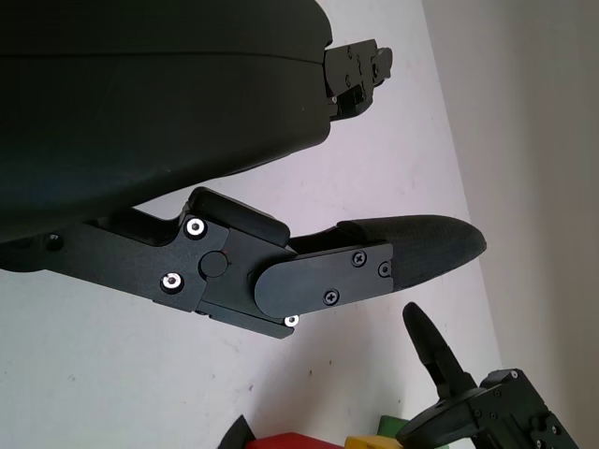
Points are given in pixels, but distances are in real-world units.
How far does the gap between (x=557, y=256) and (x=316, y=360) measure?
406 mm

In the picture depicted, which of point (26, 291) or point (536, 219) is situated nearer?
point (26, 291)

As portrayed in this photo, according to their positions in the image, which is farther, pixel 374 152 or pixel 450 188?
pixel 450 188

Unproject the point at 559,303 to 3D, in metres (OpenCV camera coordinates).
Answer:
(0.356, 0.113, 0.497)

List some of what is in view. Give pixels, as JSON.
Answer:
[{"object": "yellow block", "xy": [375, 441]}, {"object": "red block", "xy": [286, 440]}]

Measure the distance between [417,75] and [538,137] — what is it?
170 mm

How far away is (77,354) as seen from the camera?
131 mm

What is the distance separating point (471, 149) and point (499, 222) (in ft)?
0.351

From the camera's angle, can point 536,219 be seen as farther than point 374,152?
Yes

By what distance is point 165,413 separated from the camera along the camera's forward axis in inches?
6.02

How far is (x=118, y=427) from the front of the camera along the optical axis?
139mm

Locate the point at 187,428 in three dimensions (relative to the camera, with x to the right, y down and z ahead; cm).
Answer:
(-4.9, 9.1, 16.0)

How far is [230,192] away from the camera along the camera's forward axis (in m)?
0.185

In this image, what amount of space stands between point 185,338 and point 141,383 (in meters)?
0.024

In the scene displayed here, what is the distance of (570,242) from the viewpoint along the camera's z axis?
455mm

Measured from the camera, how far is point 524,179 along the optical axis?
1.452ft

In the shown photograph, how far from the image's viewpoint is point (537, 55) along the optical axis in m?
0.384

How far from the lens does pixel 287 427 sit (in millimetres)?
203
